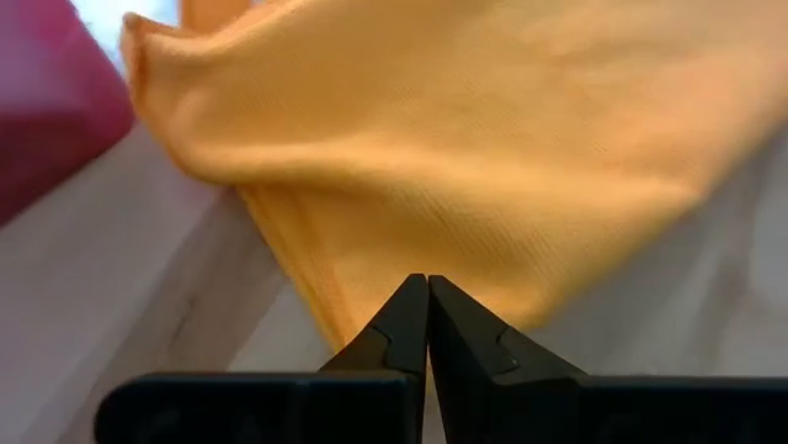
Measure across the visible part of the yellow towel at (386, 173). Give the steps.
True size ≈ 21.3 cm
Opposite edges: (190, 173), (724, 173)
Size in pixels = 724 - 190 = 534 px
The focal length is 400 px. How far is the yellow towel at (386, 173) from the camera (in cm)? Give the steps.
Distance from the camera = focal length * true size / size in pixels = 400 * 21.3 / 534 = 16.0 cm
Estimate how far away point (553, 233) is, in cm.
13.7
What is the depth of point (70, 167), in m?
0.161
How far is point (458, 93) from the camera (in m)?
0.175
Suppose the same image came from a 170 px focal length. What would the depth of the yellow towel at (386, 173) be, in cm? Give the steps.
Distance from the camera = focal length * true size / size in pixels = 170 * 21.3 / 534 = 6.8 cm
